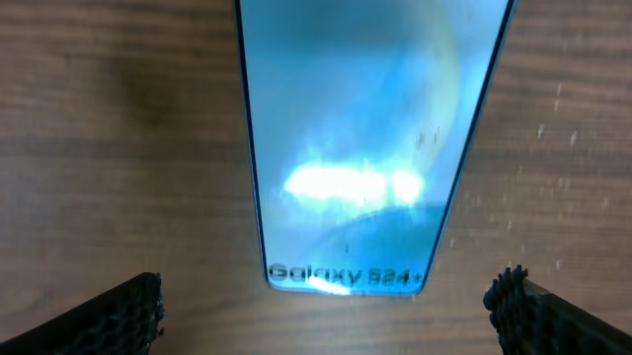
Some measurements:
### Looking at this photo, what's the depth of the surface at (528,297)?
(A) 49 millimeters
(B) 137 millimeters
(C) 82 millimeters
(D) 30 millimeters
C

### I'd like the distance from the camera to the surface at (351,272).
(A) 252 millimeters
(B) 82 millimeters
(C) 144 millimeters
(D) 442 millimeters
C

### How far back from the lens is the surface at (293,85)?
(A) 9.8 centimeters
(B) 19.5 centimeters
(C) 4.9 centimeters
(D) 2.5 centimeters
A

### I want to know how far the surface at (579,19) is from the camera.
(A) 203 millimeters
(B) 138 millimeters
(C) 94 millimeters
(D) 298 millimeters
C

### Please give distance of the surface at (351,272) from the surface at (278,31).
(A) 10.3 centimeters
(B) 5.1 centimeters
A

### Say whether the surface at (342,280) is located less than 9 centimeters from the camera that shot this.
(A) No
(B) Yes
A

